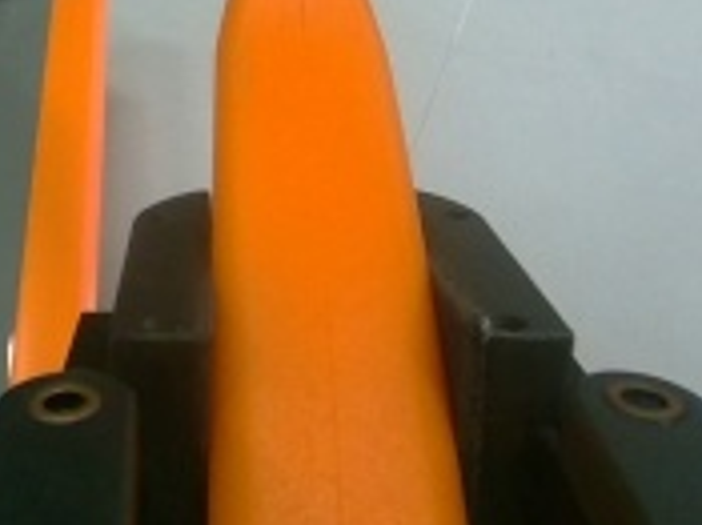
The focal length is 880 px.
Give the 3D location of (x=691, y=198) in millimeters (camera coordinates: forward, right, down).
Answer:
(253, 92, -18)

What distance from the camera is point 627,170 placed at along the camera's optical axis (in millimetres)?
260

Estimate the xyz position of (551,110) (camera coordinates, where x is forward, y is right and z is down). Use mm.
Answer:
(278, 61, -47)

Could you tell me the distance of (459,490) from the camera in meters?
0.080

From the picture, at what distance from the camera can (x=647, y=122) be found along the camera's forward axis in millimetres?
273

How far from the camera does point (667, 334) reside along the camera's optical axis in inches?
8.78

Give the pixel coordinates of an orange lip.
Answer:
(62, 166)

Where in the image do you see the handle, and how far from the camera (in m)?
(322, 278), 0.087 m

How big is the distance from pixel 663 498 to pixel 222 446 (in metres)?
0.036

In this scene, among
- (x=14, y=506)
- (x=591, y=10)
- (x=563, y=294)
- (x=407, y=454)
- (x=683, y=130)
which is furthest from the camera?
(x=591, y=10)

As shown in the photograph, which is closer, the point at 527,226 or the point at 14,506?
the point at 14,506

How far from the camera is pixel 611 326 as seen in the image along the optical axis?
0.225 meters

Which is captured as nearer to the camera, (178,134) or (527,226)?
(527,226)

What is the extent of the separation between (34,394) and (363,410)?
0.095 feet

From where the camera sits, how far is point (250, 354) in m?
0.082

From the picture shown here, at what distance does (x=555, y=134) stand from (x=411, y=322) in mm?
198

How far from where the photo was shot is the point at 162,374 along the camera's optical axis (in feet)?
0.249

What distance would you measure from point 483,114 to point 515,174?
0.092 ft

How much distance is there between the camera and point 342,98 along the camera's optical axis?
10.0cm
